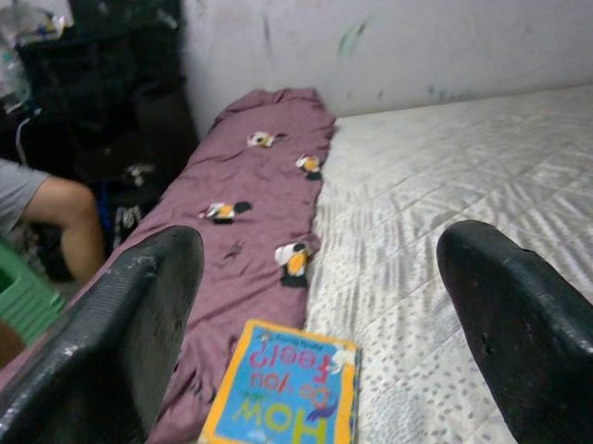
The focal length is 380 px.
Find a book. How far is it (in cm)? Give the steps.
Pixel: (283, 384)
Edge pixels: (222, 382), (357, 387)
Span in the image = sqrt((357 - 222)^2 + (387 - 382)^2) = 135 px
Real span ≈ 16.6 cm
Distance = focal length * real span / span in the image = 380 * 16.6 / 135 = 46.7 cm
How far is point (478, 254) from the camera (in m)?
0.081
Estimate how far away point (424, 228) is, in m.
0.736
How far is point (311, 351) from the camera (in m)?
0.510
